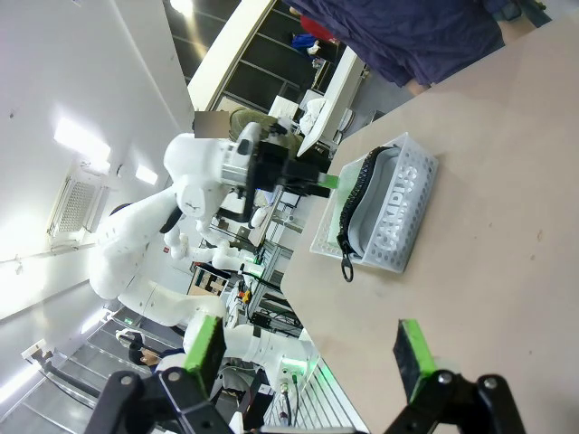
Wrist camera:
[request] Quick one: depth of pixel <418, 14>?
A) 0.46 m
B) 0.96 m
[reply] A)
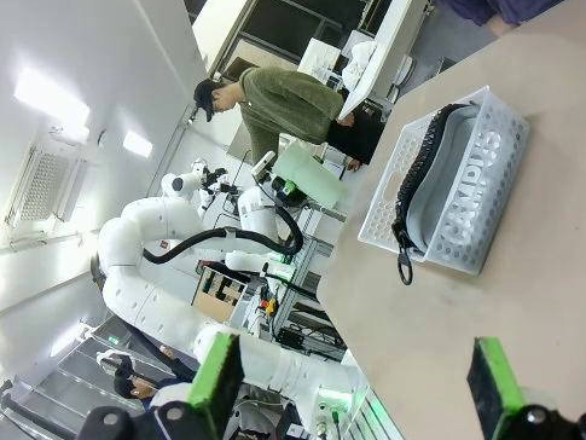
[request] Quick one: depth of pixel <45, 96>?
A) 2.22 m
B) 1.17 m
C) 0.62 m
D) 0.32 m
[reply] A)
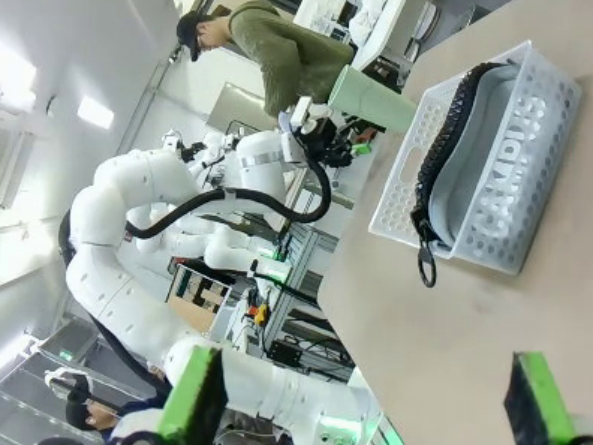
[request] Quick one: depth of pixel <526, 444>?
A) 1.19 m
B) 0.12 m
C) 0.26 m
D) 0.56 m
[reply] B)
